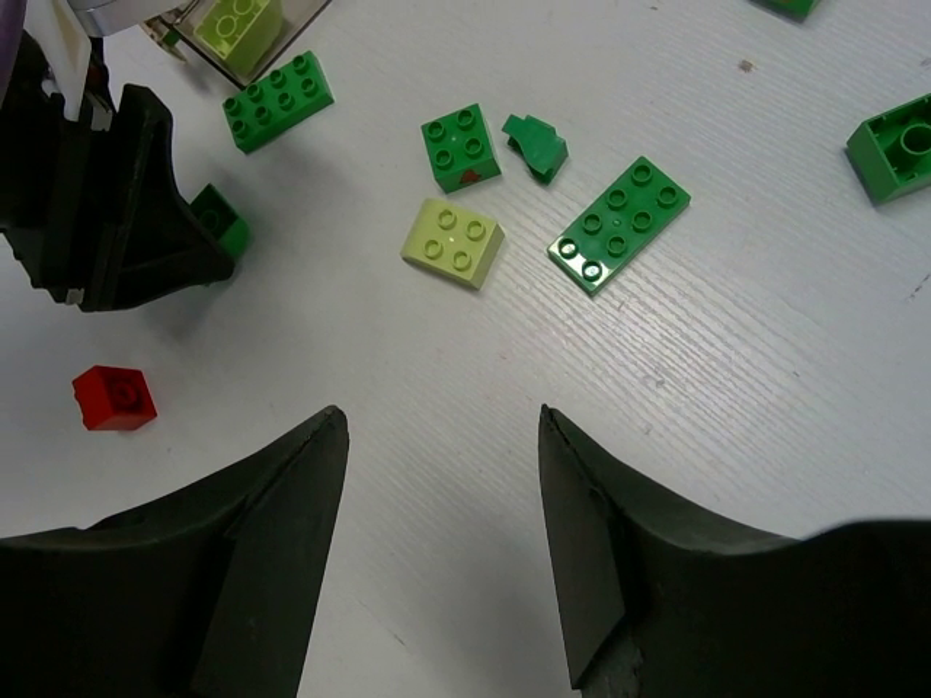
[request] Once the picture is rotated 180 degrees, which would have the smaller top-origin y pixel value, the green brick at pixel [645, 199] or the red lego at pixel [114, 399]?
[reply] The red lego.
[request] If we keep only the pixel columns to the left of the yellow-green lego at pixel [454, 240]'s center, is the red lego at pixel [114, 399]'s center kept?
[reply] Yes.
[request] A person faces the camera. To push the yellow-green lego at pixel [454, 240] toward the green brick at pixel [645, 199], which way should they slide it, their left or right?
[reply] Left.
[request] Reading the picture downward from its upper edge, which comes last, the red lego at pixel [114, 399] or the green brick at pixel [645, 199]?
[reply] The red lego.
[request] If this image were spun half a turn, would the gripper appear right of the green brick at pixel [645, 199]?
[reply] Yes.
